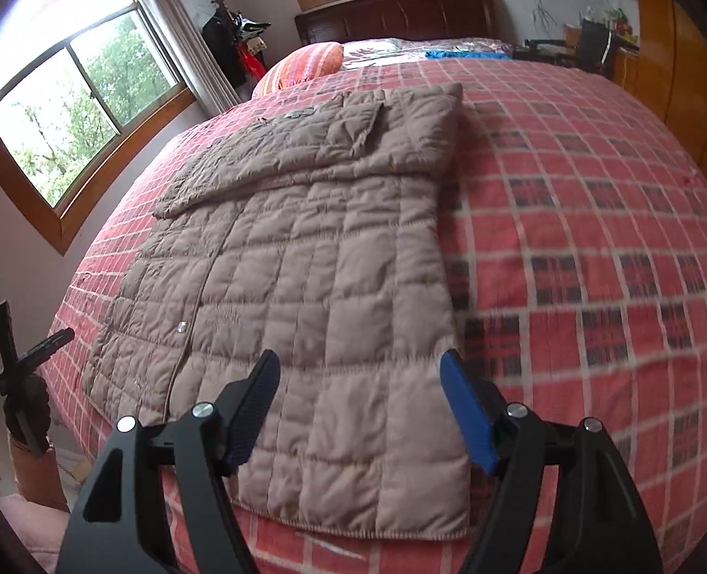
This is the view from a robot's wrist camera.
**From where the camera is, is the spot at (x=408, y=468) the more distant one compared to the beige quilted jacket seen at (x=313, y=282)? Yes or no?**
No.

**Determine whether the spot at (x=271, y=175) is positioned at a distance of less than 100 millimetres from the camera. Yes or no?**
No.

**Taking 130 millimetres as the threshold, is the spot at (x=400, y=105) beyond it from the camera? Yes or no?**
Yes.

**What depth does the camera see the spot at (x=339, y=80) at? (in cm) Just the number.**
56.2

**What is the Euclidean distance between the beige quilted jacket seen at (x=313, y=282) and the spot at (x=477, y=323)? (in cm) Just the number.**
14.4

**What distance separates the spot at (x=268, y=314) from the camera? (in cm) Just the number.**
25.4

